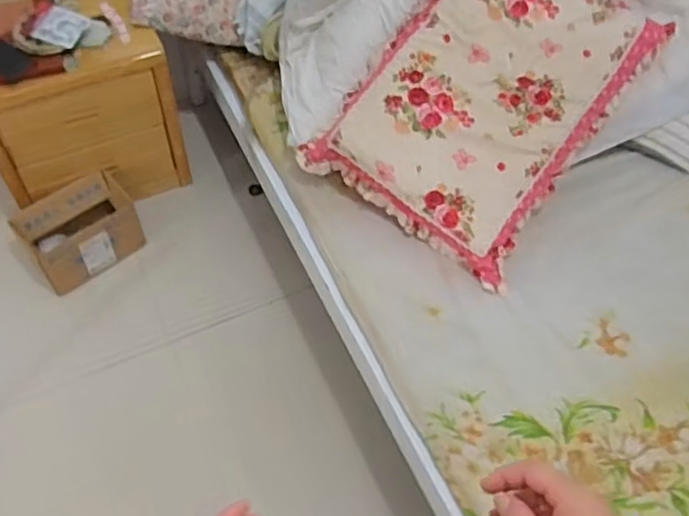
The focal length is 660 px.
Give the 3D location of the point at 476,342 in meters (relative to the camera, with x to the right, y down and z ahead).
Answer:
(0.249, 0.160, 1.276)

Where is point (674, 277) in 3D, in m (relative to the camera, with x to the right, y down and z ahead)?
(0.662, 0.039, 1.368)

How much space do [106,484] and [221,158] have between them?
100.6cm

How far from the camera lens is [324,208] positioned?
1.42 metres

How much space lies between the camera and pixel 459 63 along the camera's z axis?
131.2 centimetres

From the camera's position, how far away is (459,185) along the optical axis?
1295mm

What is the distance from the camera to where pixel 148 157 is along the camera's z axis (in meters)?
1.78

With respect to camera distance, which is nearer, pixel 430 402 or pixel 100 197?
pixel 430 402

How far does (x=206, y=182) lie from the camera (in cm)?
199.1

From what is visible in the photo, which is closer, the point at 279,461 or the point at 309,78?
the point at 309,78

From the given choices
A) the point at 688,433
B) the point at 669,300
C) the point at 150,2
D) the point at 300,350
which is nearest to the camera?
the point at 688,433

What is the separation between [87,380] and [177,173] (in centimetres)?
63.8

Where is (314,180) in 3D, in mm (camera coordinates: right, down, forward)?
(-66, -171, 1442)

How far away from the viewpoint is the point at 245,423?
5.374ft

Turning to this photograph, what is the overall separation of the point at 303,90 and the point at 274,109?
18.2 cm

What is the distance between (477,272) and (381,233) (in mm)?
207

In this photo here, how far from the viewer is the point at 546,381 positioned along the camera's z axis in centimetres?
123.4

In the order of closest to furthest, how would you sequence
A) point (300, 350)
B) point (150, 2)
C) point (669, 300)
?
point (669, 300)
point (150, 2)
point (300, 350)

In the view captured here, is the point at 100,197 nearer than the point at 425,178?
No

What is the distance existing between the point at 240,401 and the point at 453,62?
3.129ft

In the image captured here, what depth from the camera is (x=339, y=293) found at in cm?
136.9

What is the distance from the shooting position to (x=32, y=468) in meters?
1.48

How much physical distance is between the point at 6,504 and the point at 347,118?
114.0cm
